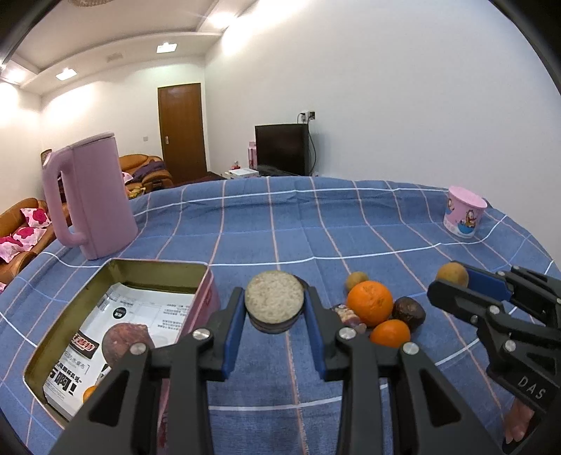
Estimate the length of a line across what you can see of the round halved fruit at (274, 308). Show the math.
Actual size ≈ 3.6 cm
Edges: (274, 270), (274, 333)
Size in the image = 333 - 270 = 63 px
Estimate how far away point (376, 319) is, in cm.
16.6
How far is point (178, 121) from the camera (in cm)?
340.1
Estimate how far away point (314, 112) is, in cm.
147.6
